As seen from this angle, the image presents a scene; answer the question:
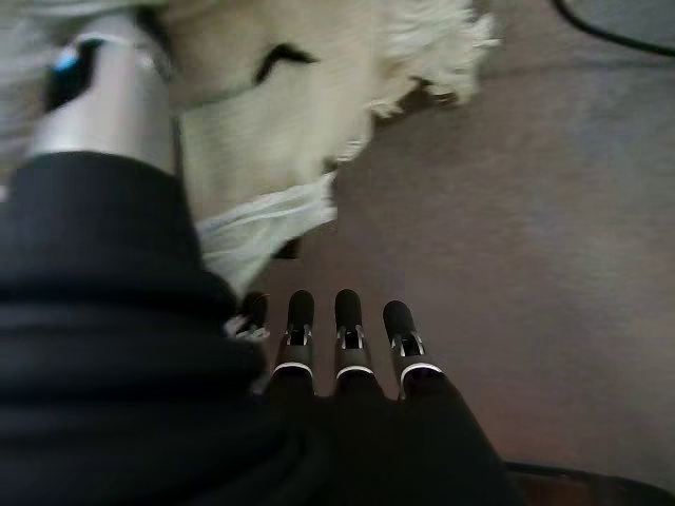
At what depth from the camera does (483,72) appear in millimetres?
198

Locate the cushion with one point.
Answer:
[286,105]
